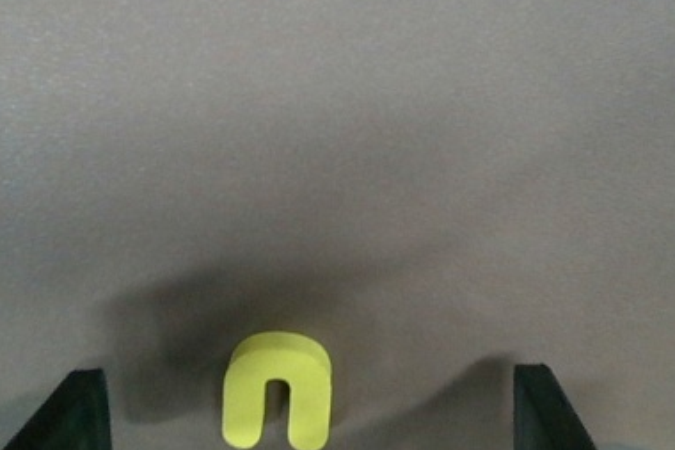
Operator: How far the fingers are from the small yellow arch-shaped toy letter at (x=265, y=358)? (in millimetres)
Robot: 24
